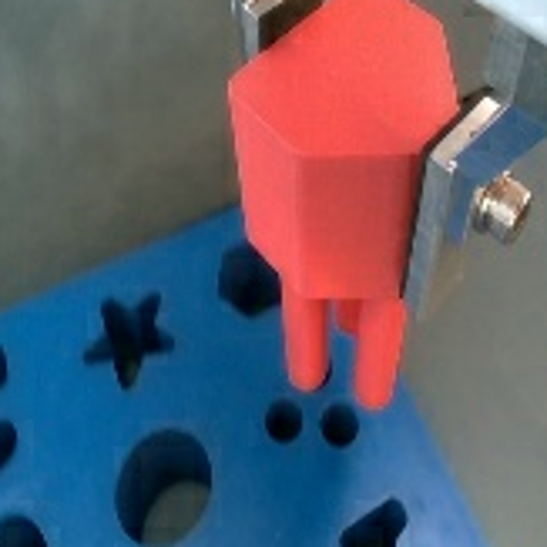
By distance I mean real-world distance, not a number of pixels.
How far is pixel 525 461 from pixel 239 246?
188mm

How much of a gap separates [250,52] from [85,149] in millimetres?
233

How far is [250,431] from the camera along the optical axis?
0.817 ft

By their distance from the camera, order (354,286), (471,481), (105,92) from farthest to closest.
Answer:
(105,92) → (471,481) → (354,286)

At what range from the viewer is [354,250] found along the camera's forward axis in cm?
13.1

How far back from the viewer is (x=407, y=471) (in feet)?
0.773

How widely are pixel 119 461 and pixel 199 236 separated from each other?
0.350 feet

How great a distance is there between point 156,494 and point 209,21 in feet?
0.759

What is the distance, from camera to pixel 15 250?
342 mm

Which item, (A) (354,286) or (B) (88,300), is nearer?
(A) (354,286)

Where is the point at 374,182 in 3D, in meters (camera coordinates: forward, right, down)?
(0.120, 0.023, -0.015)

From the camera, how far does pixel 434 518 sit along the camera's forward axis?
0.224 metres

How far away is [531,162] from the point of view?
0.401m

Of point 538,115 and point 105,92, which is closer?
point 538,115

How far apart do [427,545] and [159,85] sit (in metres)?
0.269

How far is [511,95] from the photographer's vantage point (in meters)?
0.095

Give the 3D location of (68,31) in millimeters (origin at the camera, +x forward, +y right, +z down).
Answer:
(339, -124, -110)

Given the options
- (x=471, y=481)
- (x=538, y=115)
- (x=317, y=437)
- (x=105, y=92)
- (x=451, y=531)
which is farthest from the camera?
(x=105, y=92)

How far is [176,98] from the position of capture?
14.29 inches

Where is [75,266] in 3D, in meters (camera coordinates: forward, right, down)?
(0.354, -0.128, -0.003)

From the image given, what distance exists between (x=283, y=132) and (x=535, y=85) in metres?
0.055

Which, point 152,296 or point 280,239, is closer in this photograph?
point 280,239

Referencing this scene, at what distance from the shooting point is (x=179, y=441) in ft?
0.846
